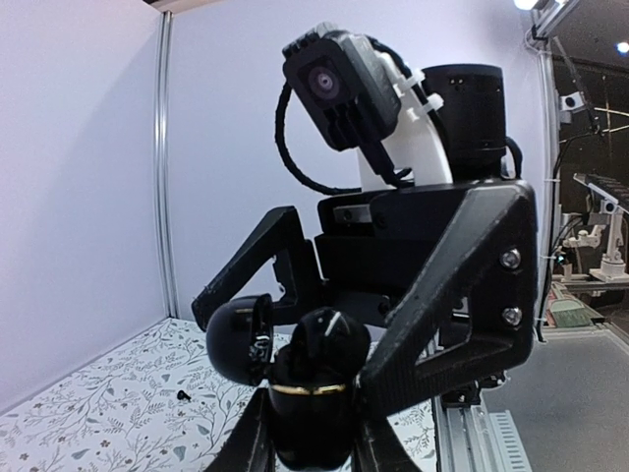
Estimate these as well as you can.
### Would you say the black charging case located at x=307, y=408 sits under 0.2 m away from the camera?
yes

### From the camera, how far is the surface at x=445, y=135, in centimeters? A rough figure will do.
around 15 cm

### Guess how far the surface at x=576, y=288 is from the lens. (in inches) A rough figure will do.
around 37 in

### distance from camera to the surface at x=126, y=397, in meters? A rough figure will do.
around 0.50 m

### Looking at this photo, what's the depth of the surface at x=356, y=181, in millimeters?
around 772 mm

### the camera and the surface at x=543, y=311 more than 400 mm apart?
yes

